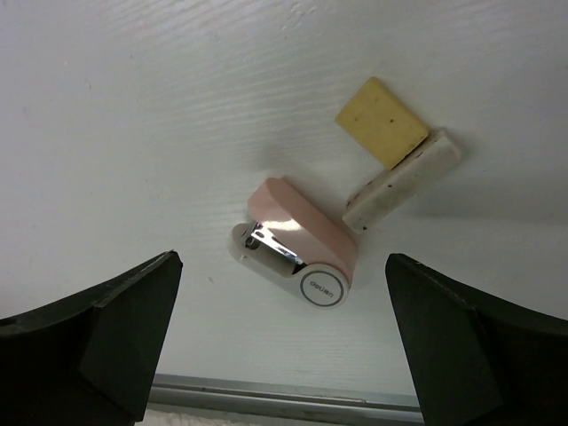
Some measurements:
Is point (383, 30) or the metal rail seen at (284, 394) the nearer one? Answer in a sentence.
Comparing how far point (383, 30) and the metal rail seen at (284, 394) are from the camera, the nearer is point (383, 30).

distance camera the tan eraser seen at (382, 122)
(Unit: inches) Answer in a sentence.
From the lens, the tan eraser seen at (382, 122) is about 5.5 in away.

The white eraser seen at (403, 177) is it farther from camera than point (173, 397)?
no

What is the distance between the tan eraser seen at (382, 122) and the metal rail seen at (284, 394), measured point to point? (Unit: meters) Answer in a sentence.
Between the tan eraser seen at (382, 122) and the metal rail seen at (284, 394), the distance is 0.207 m.

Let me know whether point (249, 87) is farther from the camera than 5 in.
yes

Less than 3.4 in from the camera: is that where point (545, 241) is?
no

